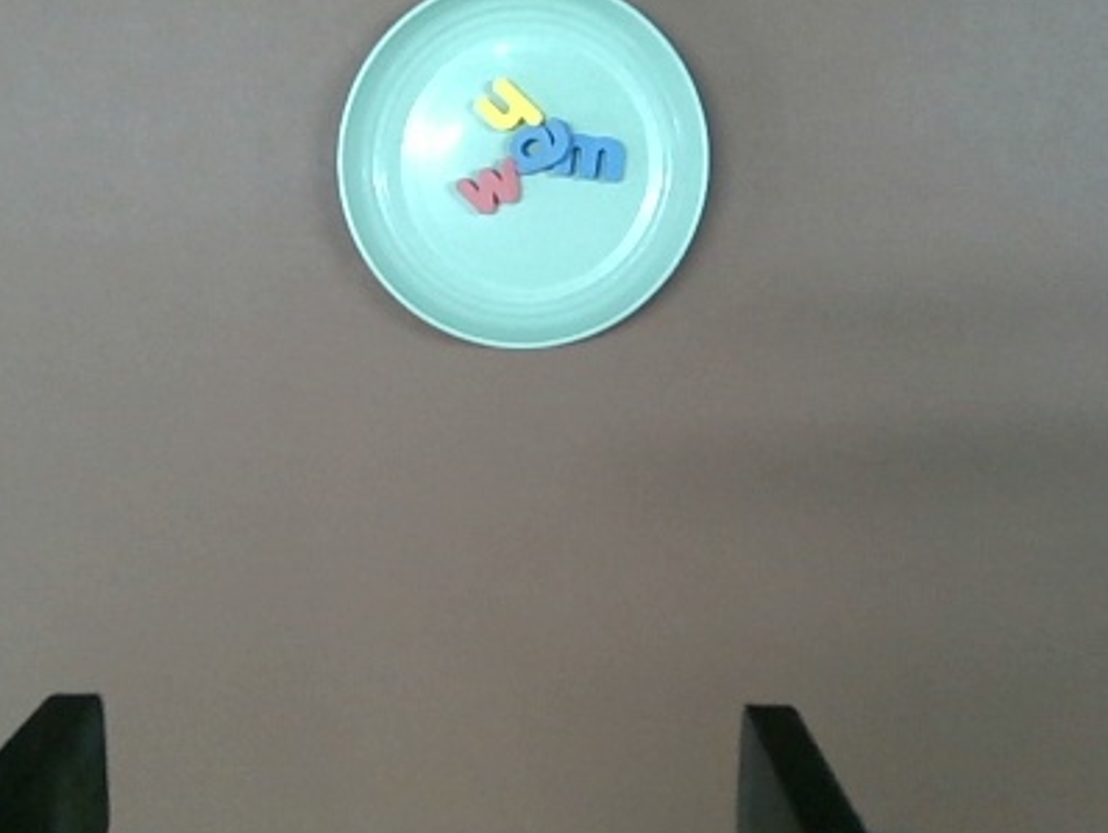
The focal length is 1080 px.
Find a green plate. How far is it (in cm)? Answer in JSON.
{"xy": [544, 260], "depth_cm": 60.6}
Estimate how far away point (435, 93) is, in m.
0.594
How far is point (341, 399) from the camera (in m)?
0.629
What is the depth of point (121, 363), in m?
0.630
